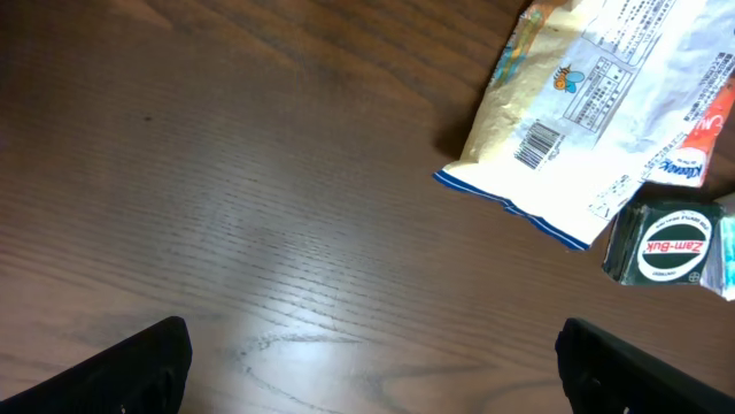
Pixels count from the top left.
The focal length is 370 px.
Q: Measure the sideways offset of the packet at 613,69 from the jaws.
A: Right 0.14 m
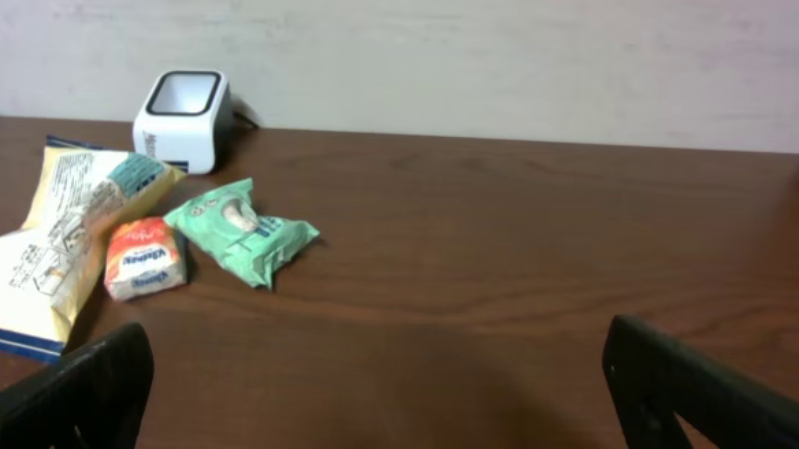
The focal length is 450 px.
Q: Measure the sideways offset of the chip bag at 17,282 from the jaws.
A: Left 0.23 m
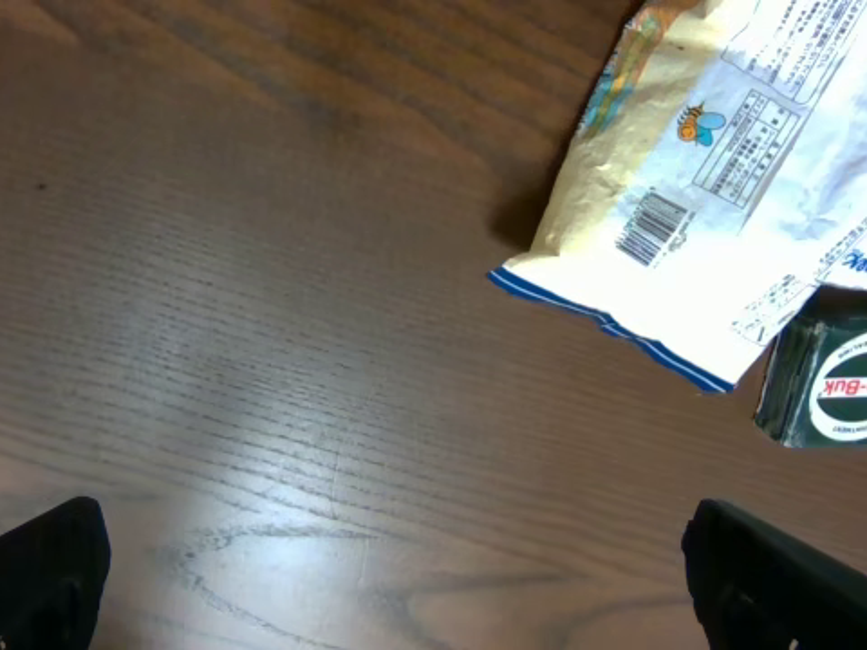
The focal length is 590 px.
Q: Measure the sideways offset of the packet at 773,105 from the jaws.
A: Right 0.14 m
